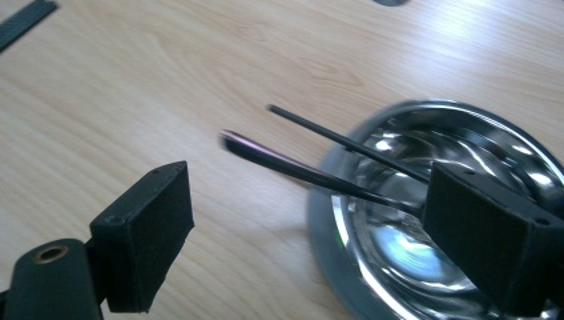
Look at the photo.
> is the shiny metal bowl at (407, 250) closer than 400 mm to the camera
yes
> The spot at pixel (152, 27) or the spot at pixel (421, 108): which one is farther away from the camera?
the spot at pixel (152, 27)
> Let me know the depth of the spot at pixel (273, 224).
194 mm
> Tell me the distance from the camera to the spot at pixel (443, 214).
86 mm
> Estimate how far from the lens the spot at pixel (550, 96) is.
248 mm
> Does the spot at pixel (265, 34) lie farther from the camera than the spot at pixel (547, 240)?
yes
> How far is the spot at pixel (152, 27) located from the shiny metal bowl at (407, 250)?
288 mm
